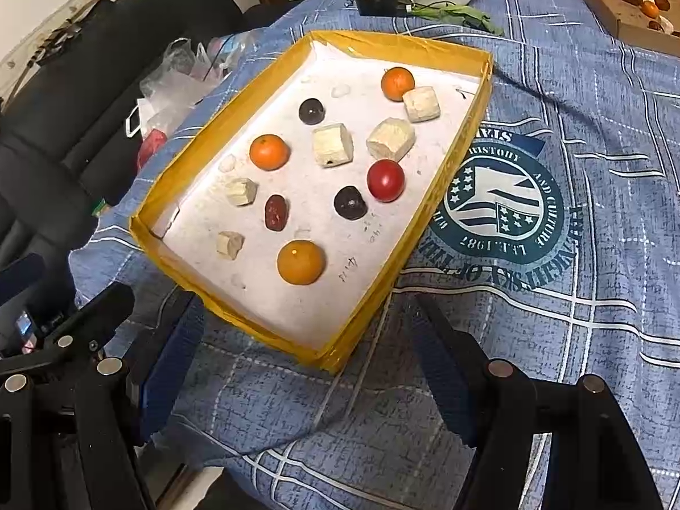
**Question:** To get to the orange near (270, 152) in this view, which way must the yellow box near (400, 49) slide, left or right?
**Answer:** Left.

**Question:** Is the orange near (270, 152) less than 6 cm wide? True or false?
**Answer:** True.

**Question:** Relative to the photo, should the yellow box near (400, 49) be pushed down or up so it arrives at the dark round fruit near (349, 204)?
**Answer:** Down.

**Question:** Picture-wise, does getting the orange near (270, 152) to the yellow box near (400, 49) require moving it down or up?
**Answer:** Up.

